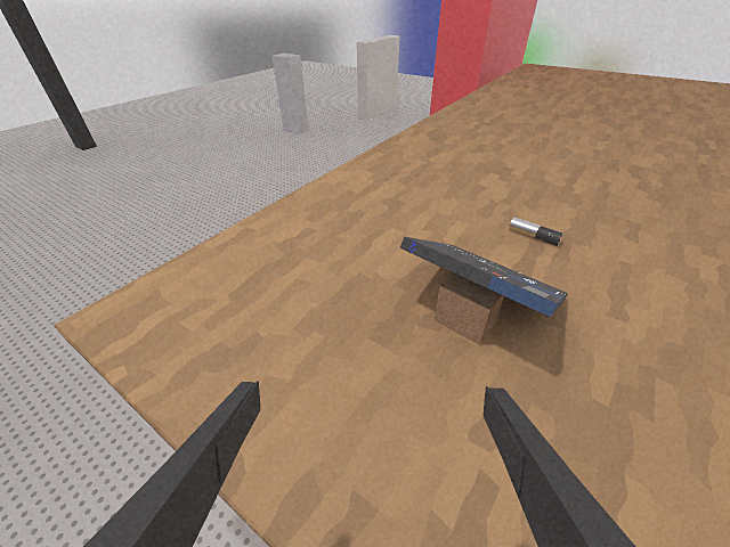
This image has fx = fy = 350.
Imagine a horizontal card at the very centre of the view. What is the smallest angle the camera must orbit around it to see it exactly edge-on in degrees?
40
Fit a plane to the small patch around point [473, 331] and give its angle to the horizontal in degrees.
90
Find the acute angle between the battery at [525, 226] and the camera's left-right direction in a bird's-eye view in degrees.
39
